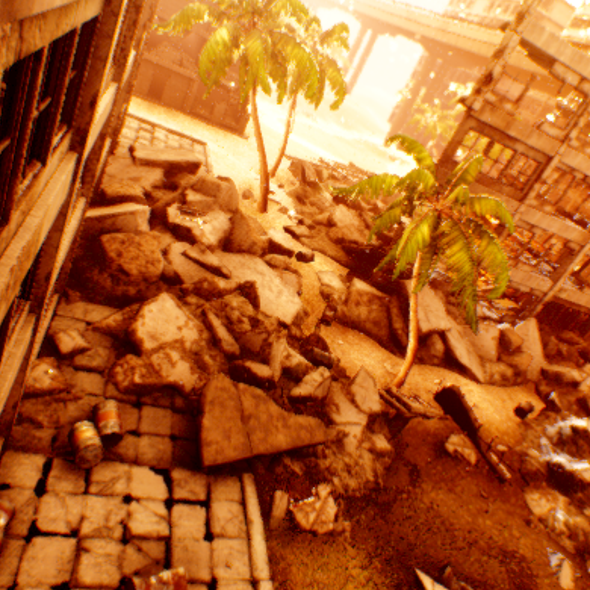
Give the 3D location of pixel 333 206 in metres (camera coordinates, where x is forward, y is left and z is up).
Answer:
(30.70, -2.50, 5.75)

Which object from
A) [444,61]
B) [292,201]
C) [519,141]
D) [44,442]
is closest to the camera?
[44,442]

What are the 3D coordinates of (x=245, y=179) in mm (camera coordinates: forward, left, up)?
(30385, 3084, 7398)

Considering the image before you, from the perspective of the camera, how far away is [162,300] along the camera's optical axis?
14.0 m

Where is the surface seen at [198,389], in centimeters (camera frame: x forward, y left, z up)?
(1317, 254, -248)

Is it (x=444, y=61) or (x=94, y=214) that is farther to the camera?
(x=444, y=61)

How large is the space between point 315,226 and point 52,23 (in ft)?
79.5

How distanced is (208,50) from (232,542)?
784 inches

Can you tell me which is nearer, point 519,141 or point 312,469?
point 312,469

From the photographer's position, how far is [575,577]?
14409 mm

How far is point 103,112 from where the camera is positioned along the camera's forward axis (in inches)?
365

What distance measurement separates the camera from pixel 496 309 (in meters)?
28.0

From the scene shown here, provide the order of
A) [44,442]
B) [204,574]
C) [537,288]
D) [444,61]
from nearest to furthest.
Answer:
[204,574] < [44,442] < [537,288] < [444,61]

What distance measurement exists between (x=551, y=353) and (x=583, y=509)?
10173mm

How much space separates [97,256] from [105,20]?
970 centimetres

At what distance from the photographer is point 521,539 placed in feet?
48.9

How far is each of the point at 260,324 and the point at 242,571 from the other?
7.09 meters

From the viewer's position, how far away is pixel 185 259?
652 inches

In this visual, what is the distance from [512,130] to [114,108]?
1584cm

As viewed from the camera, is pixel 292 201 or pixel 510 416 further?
pixel 292 201

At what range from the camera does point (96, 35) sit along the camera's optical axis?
6.06 metres

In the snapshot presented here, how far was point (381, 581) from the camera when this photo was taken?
1157 cm

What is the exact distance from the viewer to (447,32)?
6488 centimetres
